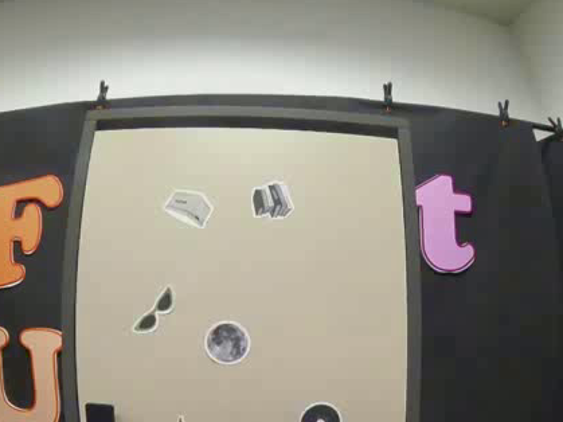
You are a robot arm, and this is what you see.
**How far is it from the spot at (243, 363) over to the white wall at (178, 47)? Use millimeters.**
1461mm.

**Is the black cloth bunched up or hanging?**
The black cloth is hanging, with clips along its top edge.

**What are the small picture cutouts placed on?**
They are on a flat beige board with a dark grey frame.

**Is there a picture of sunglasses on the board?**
Yes, there is.

**Camera-to-spot at (243, 363) range? Use millimeters.**
406mm.

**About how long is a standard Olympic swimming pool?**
50 metres

**Need to know how much deeper the white wall at (178, 47) is than the spot at pixel (469, 270). Use millimeters.**
439mm.

